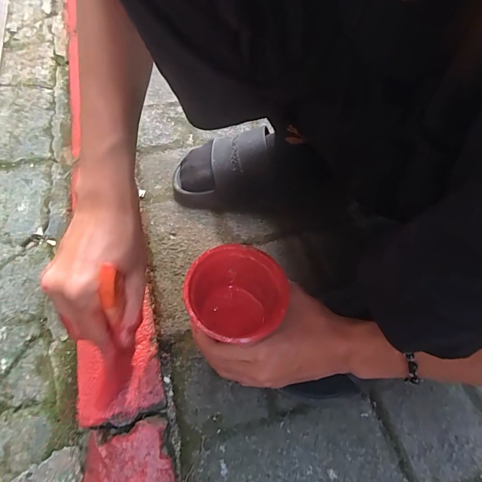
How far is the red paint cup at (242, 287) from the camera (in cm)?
34.0
